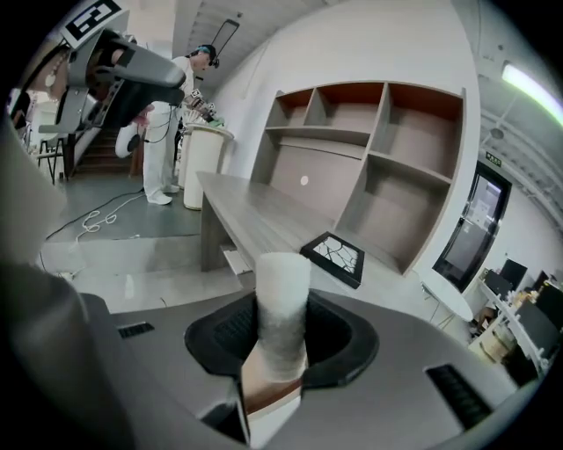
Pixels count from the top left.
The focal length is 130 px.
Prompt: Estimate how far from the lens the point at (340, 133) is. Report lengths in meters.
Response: 0.405

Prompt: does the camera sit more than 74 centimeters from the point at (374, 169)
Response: no

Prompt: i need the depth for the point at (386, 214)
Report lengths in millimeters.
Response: 403

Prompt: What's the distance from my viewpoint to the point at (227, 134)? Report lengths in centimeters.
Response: 97.2

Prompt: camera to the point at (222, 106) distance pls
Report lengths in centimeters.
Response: 182.9

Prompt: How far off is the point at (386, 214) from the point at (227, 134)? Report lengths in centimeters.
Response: 126.9

